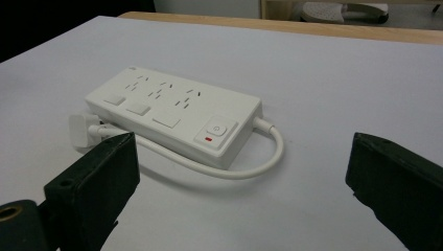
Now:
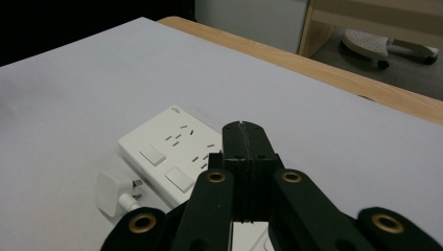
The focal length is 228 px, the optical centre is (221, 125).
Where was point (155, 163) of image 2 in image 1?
[116, 103]
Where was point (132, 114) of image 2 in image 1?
[97, 84]
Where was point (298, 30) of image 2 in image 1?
[256, 13]
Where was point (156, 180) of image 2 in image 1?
[119, 114]
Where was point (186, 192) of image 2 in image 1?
[144, 115]
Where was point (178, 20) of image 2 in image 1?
[134, 13]
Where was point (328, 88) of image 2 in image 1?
[266, 33]
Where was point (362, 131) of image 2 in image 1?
[293, 55]
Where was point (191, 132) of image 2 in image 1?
[146, 79]
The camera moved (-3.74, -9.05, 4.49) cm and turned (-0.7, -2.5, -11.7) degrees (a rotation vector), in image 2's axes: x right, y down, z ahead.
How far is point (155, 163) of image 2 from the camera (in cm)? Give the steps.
Same point in image 1: (116, 103)
Lens distortion: small
Without the rotation = (116, 103) rotated by (0.7, 2.5, 11.7) degrees = (134, 81)
Shift in y = 81 - 163 = -82 px
Pixels from centre = 81 - 125 = -44 px
Depth = (focal length * move down - pixels from centre * move ahead) / shift = (228 * (-9.05) - (-44) * 4.49) / (-82) = (-2063.4 - (-197.56)) / (-82) = -1865.84 / (-82) = 22.8 cm
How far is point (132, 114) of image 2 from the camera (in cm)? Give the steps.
Same point in image 1: (97, 84)
Lens distortion: small
Without the rotation = (97, 84) rotated by (0.7, 2.5, 11.7) degrees = (120, 59)
Shift in y = 59 - 114 = -55 px
Pixels from centre = 59 - 125 = -66 px
Depth = (focal length * move down - pixels from centre * move ahead) / shift = (228 * (-9.05) - (-66) * 4.49) / (-55) = (-2063.4 - (-296.34)) / (-55) = -1767.06 / (-55) = 32.1 cm
